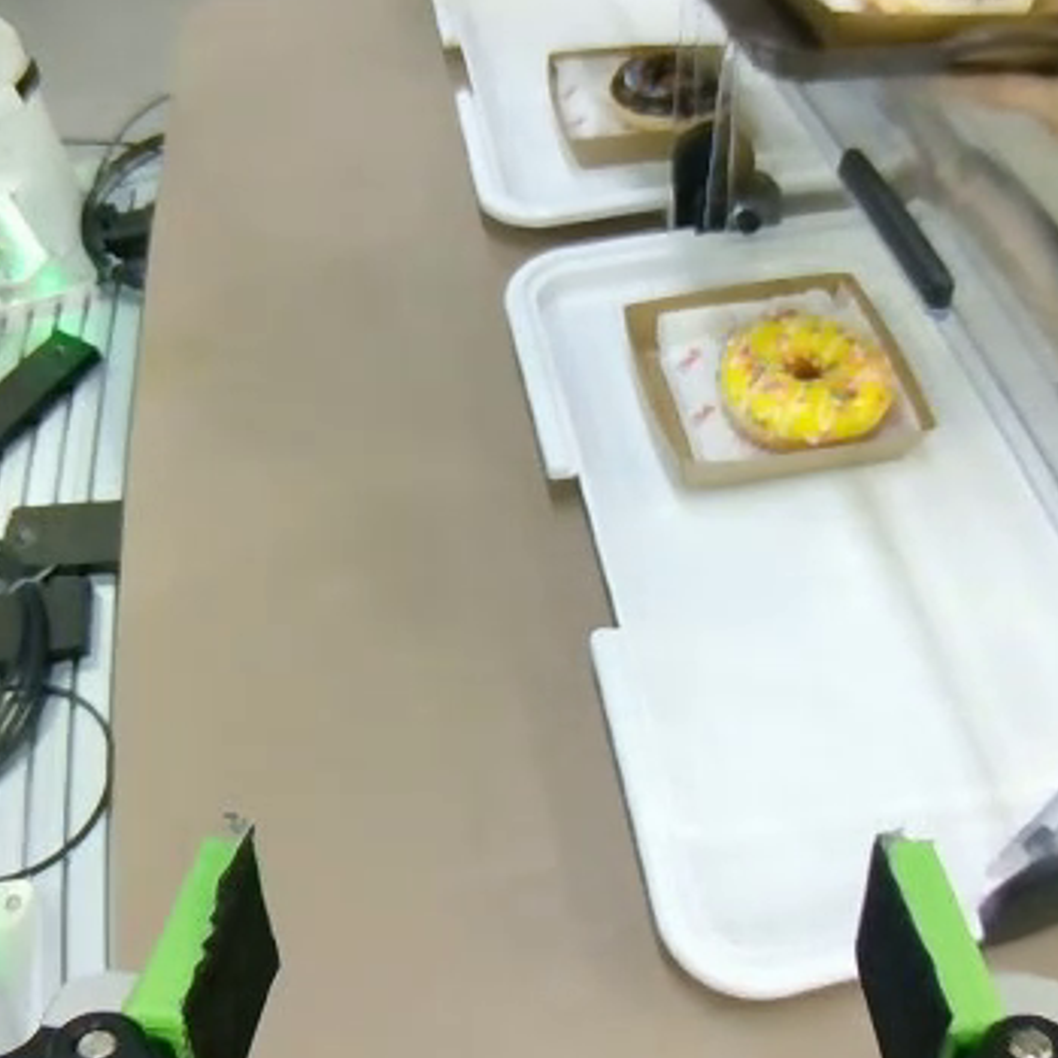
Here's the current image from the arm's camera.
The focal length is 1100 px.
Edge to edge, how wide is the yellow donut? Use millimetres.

97

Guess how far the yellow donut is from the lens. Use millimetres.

585

